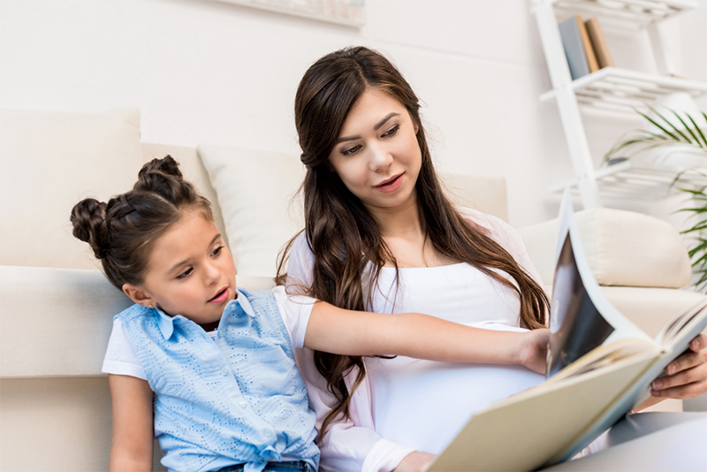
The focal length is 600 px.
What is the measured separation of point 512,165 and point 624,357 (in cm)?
213

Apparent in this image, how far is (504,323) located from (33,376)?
2.34 ft

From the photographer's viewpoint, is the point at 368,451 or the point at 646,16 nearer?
the point at 368,451

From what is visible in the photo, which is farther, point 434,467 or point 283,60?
point 283,60

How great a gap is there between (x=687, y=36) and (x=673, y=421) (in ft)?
9.82

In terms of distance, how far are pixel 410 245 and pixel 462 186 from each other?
937 mm

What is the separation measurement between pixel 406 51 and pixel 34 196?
1517 mm

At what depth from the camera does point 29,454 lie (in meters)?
0.80

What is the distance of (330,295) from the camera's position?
1003mm

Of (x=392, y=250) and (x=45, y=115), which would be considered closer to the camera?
(x=392, y=250)

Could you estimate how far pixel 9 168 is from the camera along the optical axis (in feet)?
4.14

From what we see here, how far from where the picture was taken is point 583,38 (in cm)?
248

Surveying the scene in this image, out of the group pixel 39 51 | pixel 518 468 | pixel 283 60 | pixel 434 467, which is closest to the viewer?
pixel 434 467

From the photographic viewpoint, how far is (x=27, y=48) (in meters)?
1.65

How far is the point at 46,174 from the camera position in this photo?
1.29 meters

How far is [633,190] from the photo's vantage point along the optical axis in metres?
2.63

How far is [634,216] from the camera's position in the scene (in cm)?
152

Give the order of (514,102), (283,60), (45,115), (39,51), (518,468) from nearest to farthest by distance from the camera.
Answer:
(518,468), (45,115), (39,51), (283,60), (514,102)

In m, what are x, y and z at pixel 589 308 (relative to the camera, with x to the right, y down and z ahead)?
(0.22, 0.07, 0.55)

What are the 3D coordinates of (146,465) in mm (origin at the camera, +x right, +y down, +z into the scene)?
(-278, 308, 806)

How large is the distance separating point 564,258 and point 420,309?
41cm

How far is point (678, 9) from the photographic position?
2666 mm

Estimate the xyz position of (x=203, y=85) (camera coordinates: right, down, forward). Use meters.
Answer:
(-0.48, -0.48, 1.90)
